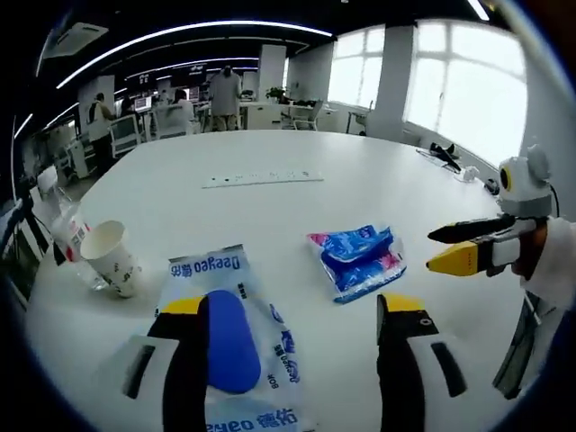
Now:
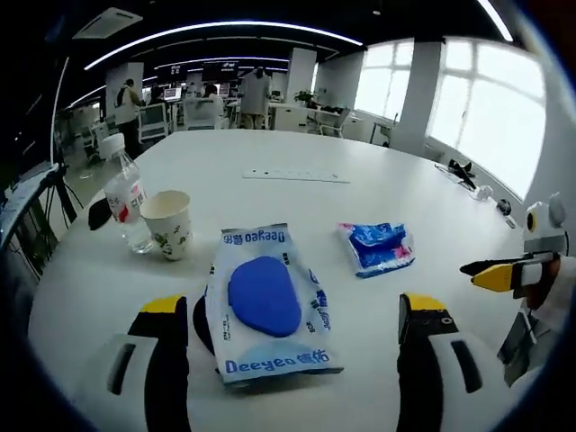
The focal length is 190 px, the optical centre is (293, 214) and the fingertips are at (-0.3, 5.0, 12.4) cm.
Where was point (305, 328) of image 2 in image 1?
[266, 383]
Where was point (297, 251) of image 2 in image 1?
[256, 279]
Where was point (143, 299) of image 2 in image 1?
[101, 344]
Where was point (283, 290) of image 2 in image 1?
[238, 333]
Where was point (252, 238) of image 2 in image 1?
[202, 267]
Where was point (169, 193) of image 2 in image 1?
[108, 224]
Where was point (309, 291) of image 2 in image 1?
[271, 333]
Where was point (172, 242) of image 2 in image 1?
[116, 280]
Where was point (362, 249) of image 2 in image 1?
[339, 267]
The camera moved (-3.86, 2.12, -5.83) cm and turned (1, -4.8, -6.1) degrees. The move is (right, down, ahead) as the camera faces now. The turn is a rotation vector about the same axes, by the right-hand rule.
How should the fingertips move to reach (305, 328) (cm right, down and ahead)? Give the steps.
In image 1: (266, 383)
Lens distortion: too large to triangulate
Estimated depth ≈ 16.4 cm
Right of the camera ≈ 1.2 cm
Down from the camera ≈ 11.3 cm
From the fingertips = (right, down, depth) - fingertips = (1.2, 11.3, 16.4) - (-0.3, 5.0, 12.4) = (1.5, 6.3, 4.0) cm
If I closed now, would that point be between the fingertips? no
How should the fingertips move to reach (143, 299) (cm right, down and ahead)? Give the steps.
In image 1: (101, 344)
Lens distortion: too large to triangulate
Estimated depth ≈ 16.7 cm
Right of the camera ≈ -19.1 cm
Down from the camera ≈ 10.7 cm
From the fingertips = (right, down, depth) - fingertips = (-19.1, 10.7, 16.7) - (-0.3, 5.0, 12.4) = (-18.8, 5.7, 4.3) cm
If I closed now, would that point be between the fingertips? no
